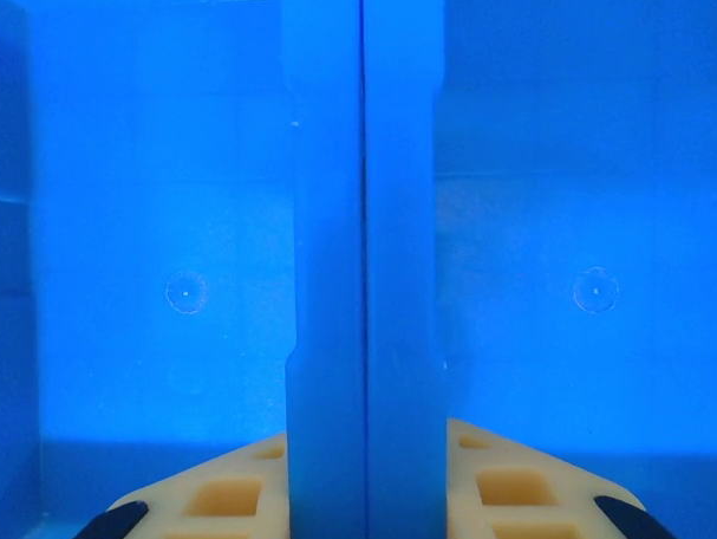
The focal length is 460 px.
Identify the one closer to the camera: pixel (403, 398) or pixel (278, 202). pixel (403, 398)
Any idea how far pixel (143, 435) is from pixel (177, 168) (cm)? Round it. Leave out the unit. 11
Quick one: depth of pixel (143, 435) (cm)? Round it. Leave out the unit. 18
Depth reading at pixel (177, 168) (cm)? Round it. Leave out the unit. 18
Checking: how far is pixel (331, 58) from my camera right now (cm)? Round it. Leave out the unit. 6
